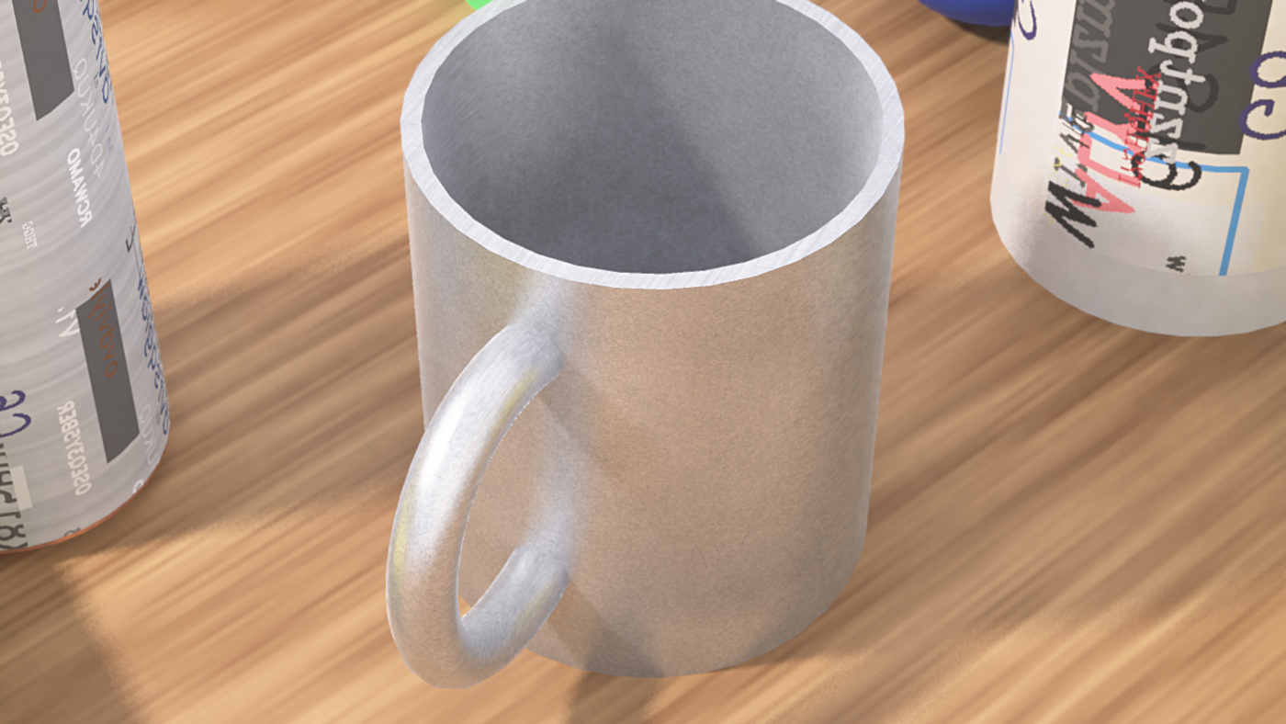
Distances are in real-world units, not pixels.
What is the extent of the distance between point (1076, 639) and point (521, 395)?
4.47 inches

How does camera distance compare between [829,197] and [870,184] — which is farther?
[829,197]

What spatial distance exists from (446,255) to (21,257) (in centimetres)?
6.6

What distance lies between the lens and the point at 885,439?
453mm

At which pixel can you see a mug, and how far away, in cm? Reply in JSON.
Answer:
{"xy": [634, 388], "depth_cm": 37.0}

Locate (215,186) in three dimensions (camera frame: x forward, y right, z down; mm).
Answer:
(499, -81, -33)

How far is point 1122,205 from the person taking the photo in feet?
1.493

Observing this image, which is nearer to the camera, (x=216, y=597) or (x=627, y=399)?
(x=627, y=399)

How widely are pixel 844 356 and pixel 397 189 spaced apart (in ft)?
0.463

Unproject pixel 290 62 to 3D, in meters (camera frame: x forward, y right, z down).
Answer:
(0.526, -0.071, -0.060)

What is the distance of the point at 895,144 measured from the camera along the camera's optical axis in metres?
0.378

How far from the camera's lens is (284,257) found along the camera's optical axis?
0.485 metres

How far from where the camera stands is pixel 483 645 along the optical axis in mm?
383

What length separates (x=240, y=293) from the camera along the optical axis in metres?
0.478

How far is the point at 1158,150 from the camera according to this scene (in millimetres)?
444

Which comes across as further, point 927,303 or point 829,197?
point 927,303

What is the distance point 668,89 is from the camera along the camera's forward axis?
0.422 metres
